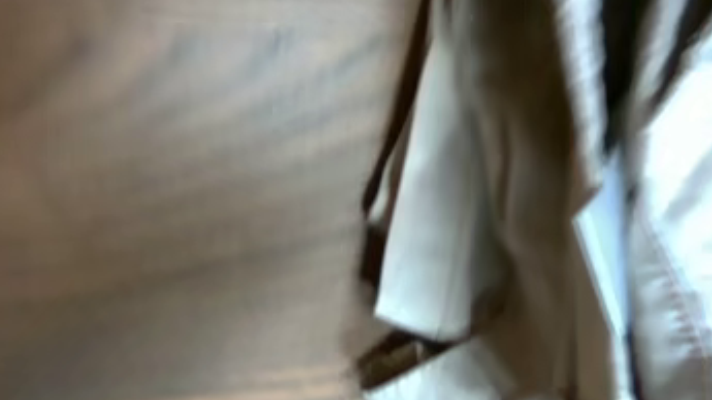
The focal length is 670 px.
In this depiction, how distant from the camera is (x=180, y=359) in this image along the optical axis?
23.7 cm

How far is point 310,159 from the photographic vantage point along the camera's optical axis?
0.782 ft

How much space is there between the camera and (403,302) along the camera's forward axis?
0.251 m

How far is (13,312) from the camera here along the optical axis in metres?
0.219

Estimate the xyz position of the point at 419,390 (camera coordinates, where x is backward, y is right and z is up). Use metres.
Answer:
(-0.254, 0.025, -0.074)

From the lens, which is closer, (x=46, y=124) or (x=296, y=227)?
(x=46, y=124)

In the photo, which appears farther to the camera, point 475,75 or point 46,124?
point 475,75

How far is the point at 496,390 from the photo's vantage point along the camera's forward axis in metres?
0.254

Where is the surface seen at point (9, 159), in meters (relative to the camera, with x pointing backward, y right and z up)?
(-0.212, -0.104, 0.012)

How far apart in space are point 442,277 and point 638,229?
8.3 centimetres

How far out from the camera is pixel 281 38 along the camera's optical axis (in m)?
0.228

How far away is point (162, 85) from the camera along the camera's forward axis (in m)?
0.221

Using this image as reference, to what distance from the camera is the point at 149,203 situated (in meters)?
0.226

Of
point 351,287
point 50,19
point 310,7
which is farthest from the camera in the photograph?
point 351,287

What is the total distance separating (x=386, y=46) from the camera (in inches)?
9.40

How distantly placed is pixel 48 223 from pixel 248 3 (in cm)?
9.4

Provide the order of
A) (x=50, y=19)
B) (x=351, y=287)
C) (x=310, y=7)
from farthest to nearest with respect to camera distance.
(x=351, y=287) > (x=310, y=7) > (x=50, y=19)

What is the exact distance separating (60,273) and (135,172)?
0.040m

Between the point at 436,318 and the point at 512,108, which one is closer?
the point at 512,108

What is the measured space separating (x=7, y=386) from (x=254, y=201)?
0.101 m

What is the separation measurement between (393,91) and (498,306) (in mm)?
91

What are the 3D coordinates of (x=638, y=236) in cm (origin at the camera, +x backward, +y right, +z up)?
(-19.3, 8.4, -1.1)

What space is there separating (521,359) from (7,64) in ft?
0.647
